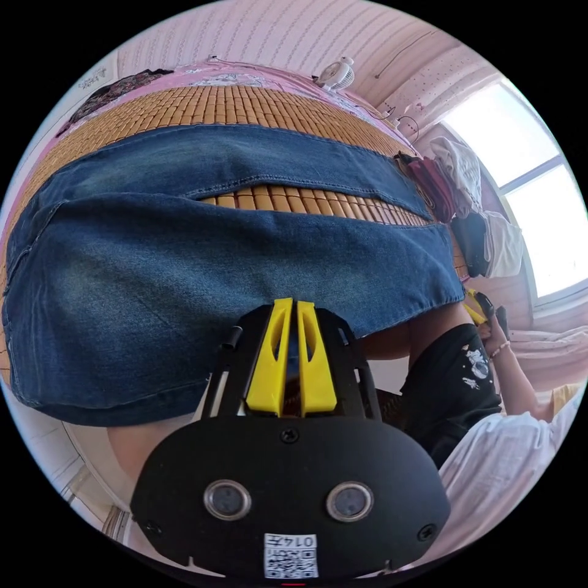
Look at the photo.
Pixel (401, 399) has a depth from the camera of 29.6 cm.
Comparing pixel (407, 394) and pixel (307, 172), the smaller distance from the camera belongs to pixel (307, 172).
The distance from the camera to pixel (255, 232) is 16.0 cm.
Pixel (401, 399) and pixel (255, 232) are 41.5 cm apart.
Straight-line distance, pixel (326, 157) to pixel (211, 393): 39.2 cm.
